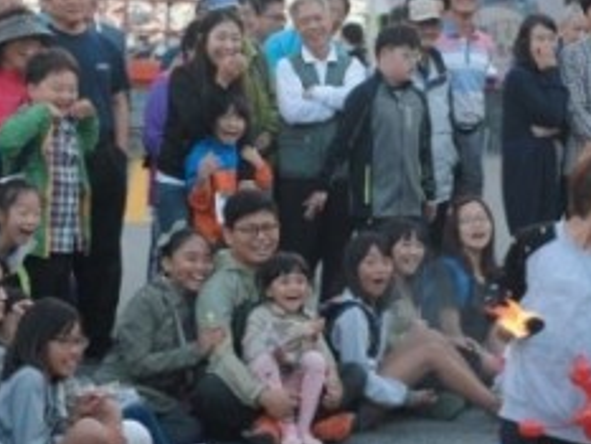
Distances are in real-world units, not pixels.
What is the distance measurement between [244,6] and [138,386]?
228 inches

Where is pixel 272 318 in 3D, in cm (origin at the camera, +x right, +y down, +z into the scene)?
(-10, 44, 949)

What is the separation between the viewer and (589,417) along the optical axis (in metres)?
6.17

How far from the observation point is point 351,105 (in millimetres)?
11333

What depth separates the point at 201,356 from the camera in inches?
369

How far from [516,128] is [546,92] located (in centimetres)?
28

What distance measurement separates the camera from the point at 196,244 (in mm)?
9744

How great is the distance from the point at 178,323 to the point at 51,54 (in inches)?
63.0

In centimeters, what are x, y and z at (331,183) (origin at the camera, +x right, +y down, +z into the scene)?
(20, -21, 1157)

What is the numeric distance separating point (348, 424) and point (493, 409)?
775mm

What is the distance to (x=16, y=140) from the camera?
10.2m

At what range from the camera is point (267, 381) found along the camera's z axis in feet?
30.6

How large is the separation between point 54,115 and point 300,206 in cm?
188

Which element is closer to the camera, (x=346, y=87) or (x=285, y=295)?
(x=285, y=295)

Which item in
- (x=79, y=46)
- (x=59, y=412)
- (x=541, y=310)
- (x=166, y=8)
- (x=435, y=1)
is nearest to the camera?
(x=541, y=310)

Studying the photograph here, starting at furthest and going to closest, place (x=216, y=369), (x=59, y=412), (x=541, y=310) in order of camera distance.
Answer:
(x=216, y=369), (x=59, y=412), (x=541, y=310)

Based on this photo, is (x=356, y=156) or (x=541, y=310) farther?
(x=356, y=156)

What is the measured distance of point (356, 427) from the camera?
9.79 meters

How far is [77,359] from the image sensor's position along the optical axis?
7.92 metres

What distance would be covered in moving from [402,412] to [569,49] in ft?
9.58

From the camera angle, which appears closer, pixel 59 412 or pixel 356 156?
pixel 59 412

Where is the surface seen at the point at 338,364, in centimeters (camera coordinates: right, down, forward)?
(20, 67, 972)

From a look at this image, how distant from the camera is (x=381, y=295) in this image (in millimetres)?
10221
